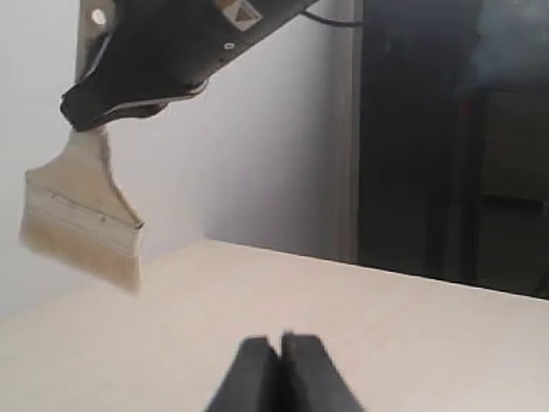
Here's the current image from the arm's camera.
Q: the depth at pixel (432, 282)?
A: Somewhere near 3.3 ft.
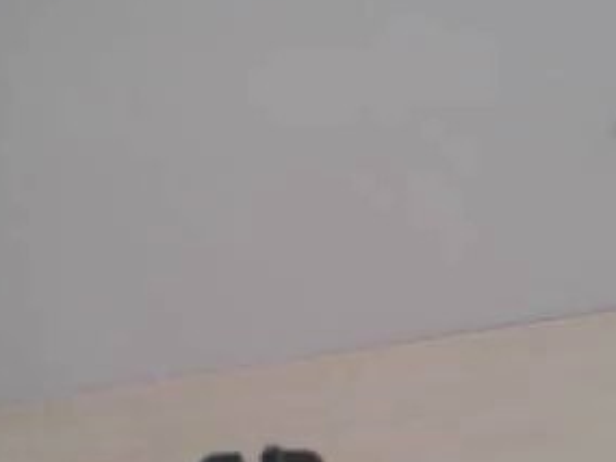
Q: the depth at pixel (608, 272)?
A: Somewhere near 2.3 ft.
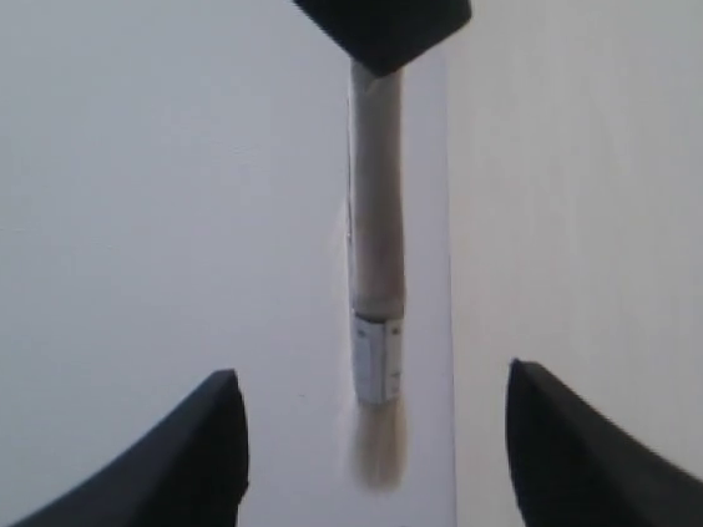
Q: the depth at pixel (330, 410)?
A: Somewhere near 1.5 ft.
